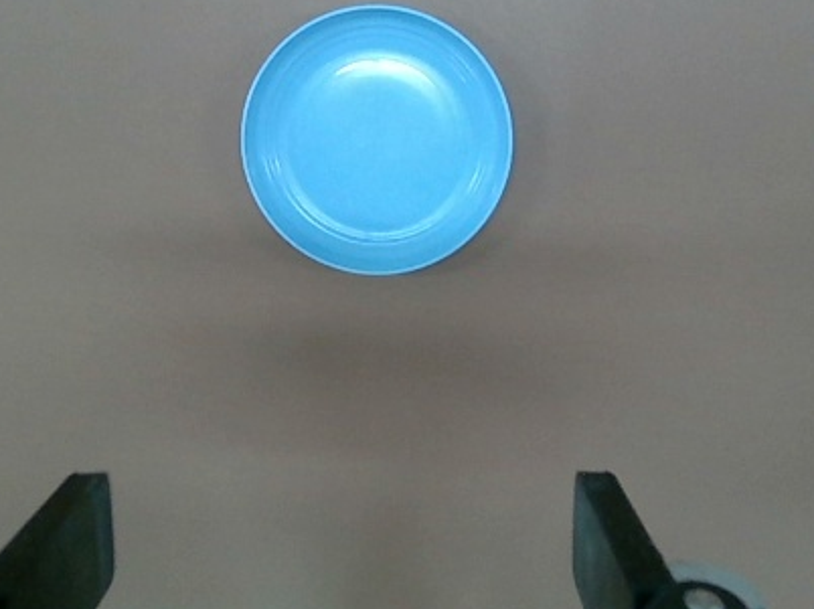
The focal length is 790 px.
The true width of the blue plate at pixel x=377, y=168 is 20.0 centimeters.
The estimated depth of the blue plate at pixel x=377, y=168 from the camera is 59.2 centimeters.
